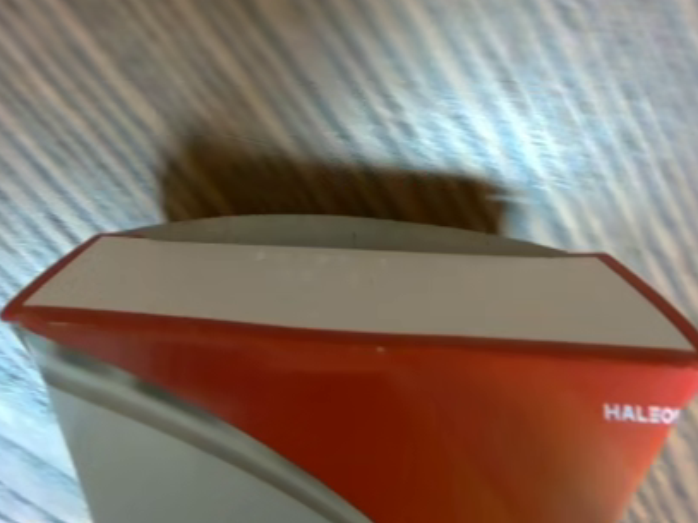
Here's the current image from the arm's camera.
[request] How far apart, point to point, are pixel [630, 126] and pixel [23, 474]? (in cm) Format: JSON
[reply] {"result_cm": 12}
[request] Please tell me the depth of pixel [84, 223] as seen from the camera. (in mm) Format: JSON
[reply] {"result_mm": 86}
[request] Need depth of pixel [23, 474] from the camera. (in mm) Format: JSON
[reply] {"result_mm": 102}
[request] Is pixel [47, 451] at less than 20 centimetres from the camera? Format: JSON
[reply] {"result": true}
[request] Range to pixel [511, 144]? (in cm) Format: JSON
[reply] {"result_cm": 9}
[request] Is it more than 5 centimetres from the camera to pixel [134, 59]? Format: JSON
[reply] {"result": true}
